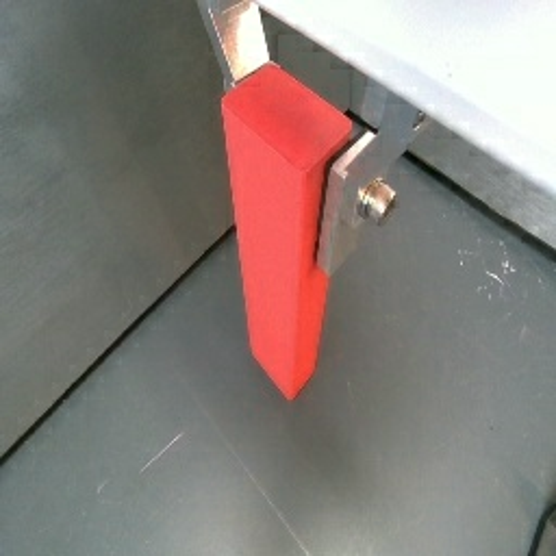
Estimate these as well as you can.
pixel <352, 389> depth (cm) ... 23
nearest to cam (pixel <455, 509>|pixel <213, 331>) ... pixel <455, 509>
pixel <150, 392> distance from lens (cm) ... 23
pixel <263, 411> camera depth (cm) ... 22
